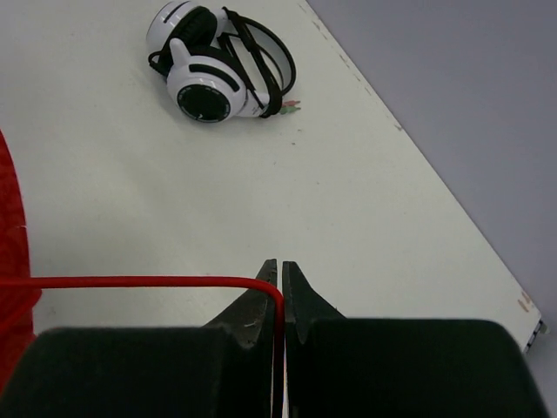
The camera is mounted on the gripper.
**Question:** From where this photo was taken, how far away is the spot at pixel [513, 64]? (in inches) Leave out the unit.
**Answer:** 17.2

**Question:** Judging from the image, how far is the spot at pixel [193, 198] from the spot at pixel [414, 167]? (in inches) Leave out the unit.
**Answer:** 15.2

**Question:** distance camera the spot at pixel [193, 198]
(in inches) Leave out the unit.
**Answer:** 17.4

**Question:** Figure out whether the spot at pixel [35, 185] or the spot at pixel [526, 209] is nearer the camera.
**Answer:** spot at pixel [35, 185]

